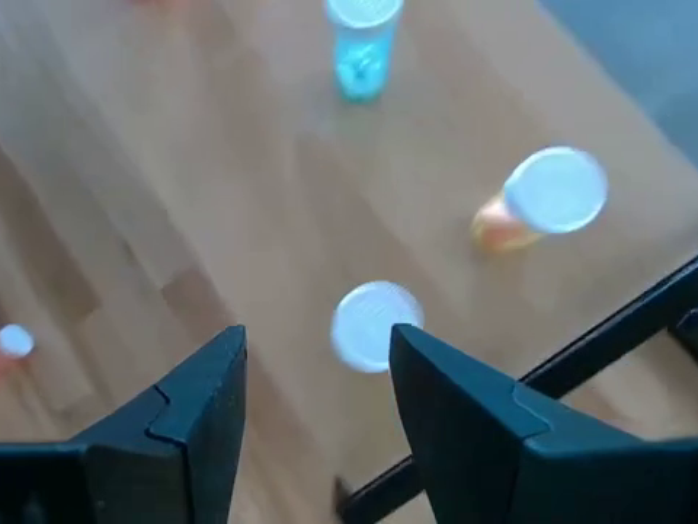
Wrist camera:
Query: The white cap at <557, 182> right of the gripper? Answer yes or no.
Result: yes
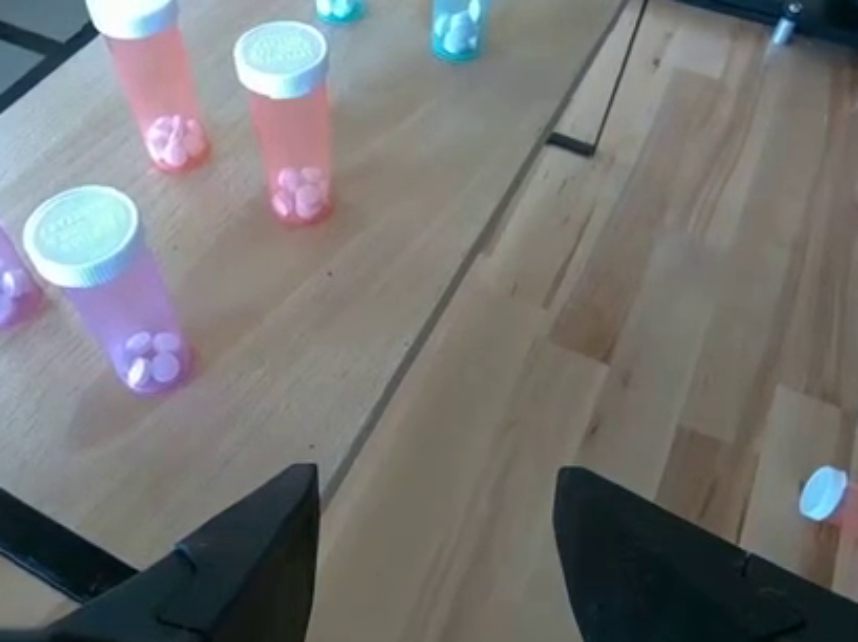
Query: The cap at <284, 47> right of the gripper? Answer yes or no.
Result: no
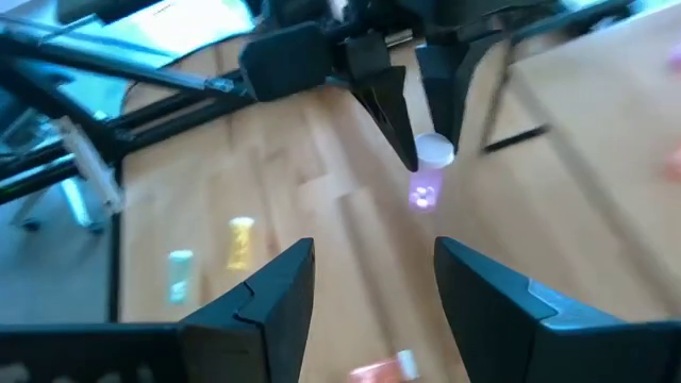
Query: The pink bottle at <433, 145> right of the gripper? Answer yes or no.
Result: yes
